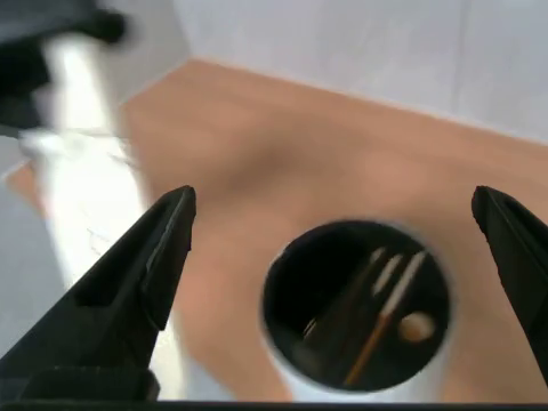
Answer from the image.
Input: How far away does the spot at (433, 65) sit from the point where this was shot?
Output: 25.7 inches
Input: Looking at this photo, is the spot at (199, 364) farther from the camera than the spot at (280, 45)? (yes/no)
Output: No
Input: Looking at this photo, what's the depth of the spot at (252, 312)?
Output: 21.8 inches
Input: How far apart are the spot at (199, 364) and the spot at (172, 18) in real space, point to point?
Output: 37.1 inches
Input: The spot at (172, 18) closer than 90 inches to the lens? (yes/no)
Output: Yes
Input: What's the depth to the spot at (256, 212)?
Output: 27.7 inches
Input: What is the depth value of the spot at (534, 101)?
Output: 22.3 inches
